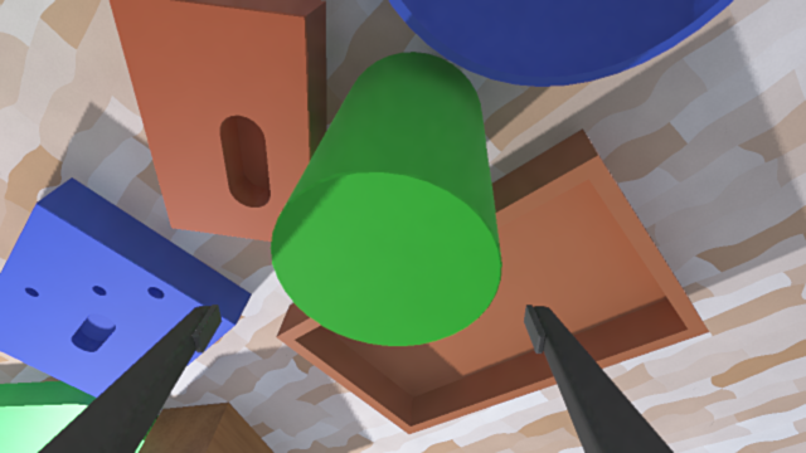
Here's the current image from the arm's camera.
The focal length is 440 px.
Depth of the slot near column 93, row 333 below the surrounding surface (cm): 0.8
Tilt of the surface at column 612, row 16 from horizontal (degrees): 46
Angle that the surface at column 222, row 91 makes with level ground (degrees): 0
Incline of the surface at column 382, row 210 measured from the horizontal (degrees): 0
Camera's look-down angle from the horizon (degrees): 53
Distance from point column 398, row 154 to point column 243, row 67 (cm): 7.9
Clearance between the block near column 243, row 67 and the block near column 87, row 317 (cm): 3.7
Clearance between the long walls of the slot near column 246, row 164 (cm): 1.7
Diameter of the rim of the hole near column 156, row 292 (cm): 0.8
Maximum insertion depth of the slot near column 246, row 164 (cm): 1.5
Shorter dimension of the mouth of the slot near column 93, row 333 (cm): 1.5
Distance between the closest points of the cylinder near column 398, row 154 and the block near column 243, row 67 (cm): 0.8
